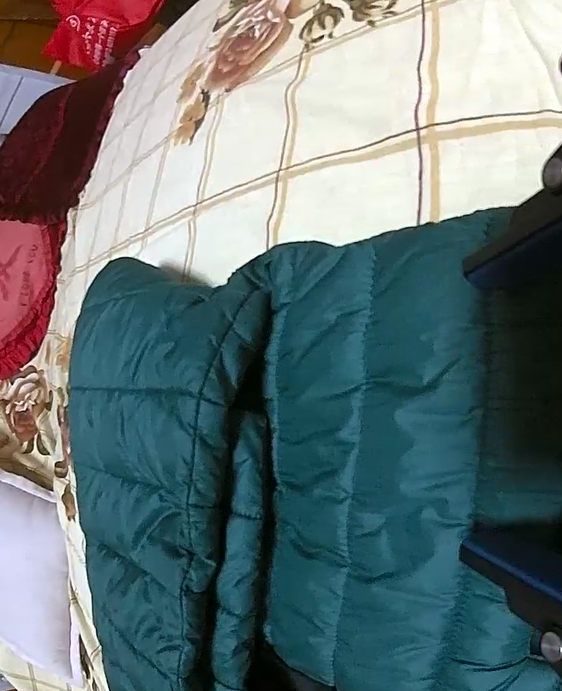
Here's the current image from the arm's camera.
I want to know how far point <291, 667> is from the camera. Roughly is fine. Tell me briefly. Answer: I'd say 16 centimeters.
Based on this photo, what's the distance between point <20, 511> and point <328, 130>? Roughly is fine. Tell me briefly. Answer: approx 75 centimeters
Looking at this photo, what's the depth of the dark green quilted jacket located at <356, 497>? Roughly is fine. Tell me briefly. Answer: The depth is 14 centimeters.
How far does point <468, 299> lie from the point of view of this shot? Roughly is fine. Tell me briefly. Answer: 12 centimeters or so.
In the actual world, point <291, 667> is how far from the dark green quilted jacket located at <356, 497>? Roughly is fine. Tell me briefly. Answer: Around 10 centimeters, point to point.
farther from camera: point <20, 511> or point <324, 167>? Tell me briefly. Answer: Point <20, 511> is further away.
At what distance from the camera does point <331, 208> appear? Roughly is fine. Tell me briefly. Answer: Close to 20 centimeters.
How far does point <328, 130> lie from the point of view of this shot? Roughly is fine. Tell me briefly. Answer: It's roughly 21 centimeters from the lens.
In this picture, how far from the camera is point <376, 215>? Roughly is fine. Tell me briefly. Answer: Depth: 18 centimeters.
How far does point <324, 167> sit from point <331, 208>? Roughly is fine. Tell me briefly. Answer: 3 centimeters or so.
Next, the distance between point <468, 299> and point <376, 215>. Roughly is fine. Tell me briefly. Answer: Roughly 8 centimeters in a straight line.
